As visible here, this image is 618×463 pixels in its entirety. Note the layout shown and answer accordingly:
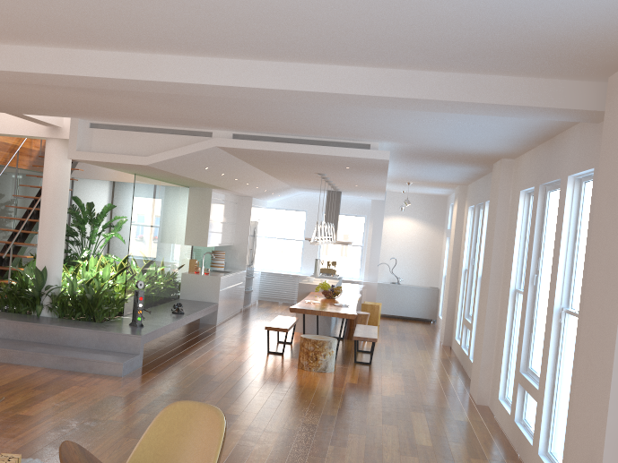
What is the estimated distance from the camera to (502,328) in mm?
8376

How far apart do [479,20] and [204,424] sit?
250 centimetres

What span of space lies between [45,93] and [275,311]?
10.0 metres

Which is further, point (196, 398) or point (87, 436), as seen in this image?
point (196, 398)

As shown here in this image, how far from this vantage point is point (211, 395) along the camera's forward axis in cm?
788

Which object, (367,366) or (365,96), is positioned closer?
(365,96)

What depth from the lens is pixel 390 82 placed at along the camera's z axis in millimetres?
5027

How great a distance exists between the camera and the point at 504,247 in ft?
28.8

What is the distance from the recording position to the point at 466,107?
17.1 ft

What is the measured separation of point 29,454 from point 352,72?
3421mm

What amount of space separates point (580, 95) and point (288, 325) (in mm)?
6728

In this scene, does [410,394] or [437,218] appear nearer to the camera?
[410,394]

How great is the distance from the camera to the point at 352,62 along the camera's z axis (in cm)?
492

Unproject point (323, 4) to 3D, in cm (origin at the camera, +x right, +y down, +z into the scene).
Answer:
(6, -105, 372)

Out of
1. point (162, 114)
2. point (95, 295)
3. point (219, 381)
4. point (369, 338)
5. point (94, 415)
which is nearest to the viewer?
point (94, 415)

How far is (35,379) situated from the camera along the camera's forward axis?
7776 millimetres

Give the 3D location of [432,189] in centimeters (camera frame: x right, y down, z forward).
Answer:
(234, -79, 1527)

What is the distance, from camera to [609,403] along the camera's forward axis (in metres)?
4.09

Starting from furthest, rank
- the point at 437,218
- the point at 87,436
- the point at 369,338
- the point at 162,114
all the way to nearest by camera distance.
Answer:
the point at 437,218
the point at 369,338
the point at 162,114
the point at 87,436

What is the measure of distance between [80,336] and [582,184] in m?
5.69

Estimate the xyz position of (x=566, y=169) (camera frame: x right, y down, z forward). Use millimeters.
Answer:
(1954, -468, 6199)

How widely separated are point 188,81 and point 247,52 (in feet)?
1.62

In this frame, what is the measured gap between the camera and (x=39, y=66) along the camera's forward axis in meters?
5.23
